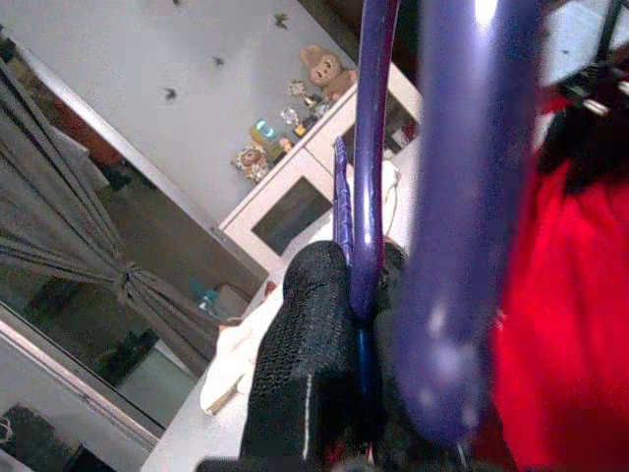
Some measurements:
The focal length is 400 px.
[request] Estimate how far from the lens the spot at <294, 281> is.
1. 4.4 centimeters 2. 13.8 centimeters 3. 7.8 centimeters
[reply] 3
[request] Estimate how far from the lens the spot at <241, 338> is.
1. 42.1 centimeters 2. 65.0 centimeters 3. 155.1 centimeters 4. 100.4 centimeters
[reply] 2
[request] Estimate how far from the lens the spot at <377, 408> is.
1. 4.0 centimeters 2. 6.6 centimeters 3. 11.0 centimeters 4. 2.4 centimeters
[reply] 2
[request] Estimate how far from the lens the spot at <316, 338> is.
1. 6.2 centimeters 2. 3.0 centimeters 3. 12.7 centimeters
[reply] 1
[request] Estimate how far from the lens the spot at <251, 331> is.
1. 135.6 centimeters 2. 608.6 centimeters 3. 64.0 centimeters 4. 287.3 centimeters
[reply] 3
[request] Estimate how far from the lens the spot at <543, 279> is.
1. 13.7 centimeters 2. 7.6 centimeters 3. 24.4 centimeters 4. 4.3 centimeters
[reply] 3
